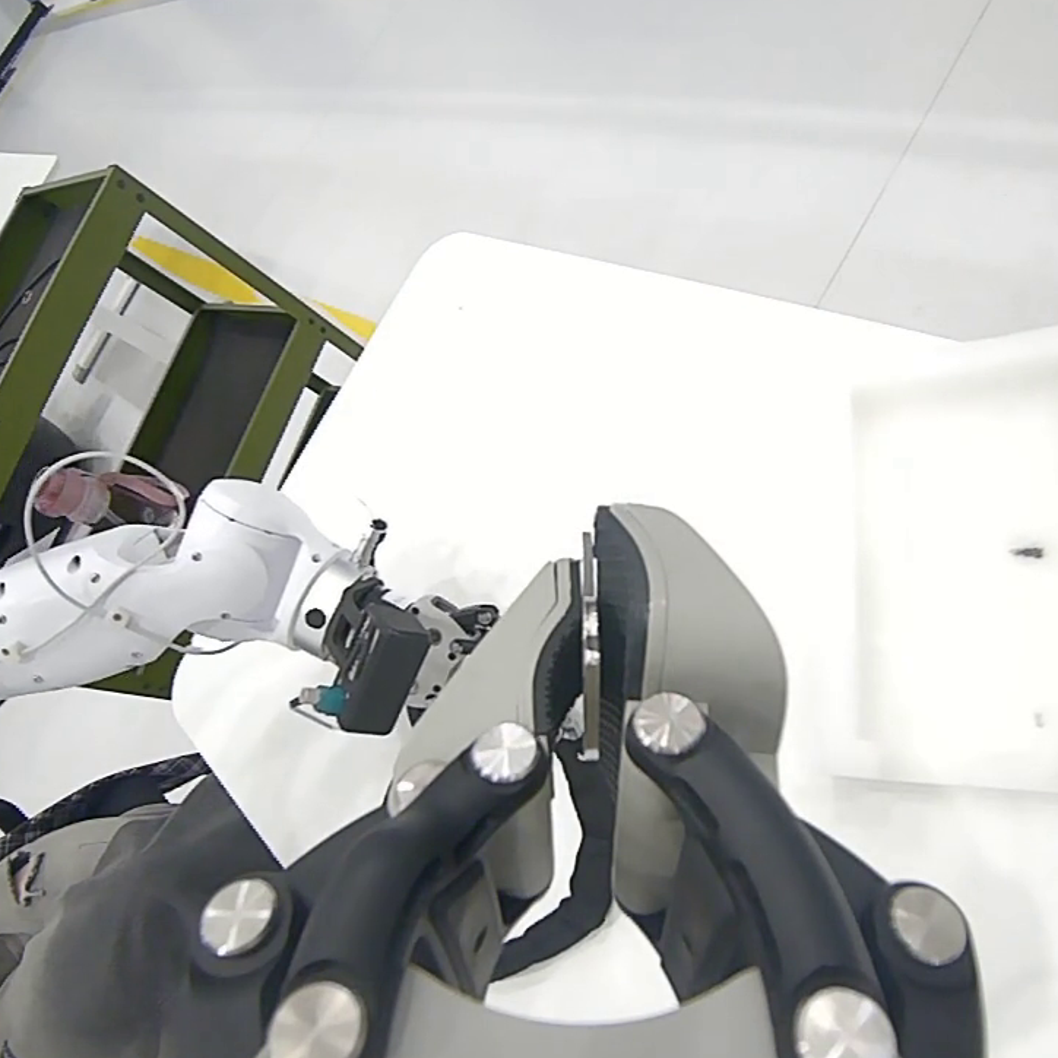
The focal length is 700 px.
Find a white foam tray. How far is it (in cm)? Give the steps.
Position in the image: (987, 664)
Opposite edges: (1002, 788), (1029, 333)
Span in the image = sqrt((1029 - 1002)^2 + (788 - 333)^2) = 456 px
Actual span ≈ 25.2 cm
Distance = focal length * actual span / span in the image = 700 * 25.2 / 456 = 38.7 cm
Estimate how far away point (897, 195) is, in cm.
119.0
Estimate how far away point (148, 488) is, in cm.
110.2
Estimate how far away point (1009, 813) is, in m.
0.364
